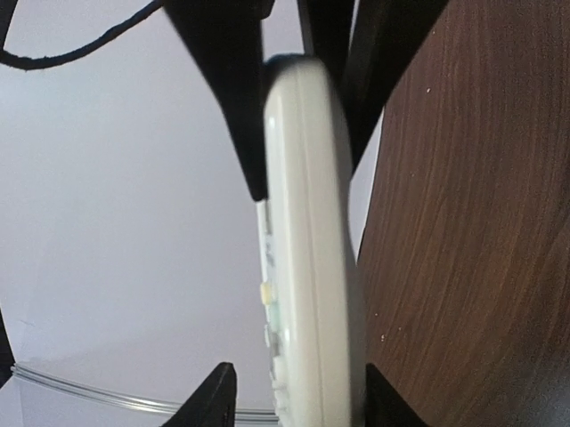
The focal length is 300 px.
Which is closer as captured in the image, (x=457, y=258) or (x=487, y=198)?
(x=487, y=198)

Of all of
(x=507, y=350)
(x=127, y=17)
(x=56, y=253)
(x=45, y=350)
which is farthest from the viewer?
(x=45, y=350)

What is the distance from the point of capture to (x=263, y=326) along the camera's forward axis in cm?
65.8

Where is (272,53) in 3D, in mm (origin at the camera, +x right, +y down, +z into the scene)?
(-42, -345, 546)

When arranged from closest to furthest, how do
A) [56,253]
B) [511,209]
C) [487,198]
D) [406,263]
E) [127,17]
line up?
[511,209] → [487,198] → [406,263] → [127,17] → [56,253]

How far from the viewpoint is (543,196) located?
208mm

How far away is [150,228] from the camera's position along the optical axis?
0.585m

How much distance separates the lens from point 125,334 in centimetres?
62.3

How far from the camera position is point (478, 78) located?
29.6 cm

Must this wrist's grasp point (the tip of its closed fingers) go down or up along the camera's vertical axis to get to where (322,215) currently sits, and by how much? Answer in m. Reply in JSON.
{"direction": "up", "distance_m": 0.054}

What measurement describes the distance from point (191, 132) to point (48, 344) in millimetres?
709

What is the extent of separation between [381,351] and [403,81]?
487mm

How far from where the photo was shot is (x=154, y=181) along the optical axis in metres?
0.568

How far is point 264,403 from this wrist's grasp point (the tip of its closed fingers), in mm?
760

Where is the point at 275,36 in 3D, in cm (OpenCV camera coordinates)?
(-3.5, -38.6, 53.8)

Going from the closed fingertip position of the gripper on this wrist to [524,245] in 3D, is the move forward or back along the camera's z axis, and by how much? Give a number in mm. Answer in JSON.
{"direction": "forward", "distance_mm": 133}

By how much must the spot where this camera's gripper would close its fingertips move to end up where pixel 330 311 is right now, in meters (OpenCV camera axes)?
(0.006, -0.037, -0.040)

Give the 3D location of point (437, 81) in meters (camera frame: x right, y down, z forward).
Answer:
(0.220, -0.214, 0.385)

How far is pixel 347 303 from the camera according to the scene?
54 millimetres

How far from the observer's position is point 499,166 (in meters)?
0.267

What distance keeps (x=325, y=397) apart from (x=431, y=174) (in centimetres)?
40.8

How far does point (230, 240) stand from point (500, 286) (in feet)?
1.632

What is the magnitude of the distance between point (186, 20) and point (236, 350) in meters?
0.723

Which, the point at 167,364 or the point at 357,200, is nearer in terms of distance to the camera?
the point at 357,200

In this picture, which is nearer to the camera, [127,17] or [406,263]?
[406,263]

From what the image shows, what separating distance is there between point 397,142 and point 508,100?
0.855 ft

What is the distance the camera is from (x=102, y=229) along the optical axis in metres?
0.569
